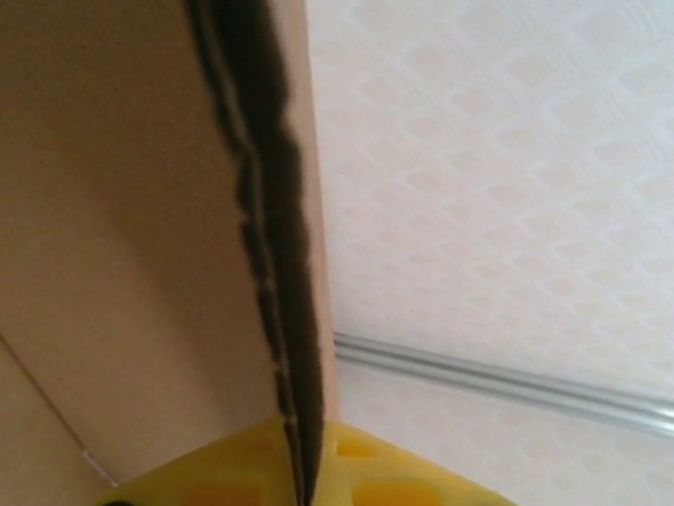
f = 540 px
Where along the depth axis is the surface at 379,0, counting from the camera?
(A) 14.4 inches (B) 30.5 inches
A
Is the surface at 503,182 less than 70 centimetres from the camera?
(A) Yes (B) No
A
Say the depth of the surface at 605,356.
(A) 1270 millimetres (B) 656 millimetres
B
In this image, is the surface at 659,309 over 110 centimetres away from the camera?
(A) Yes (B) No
B
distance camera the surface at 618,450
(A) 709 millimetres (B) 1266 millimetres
A
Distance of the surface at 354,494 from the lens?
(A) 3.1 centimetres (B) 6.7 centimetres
B
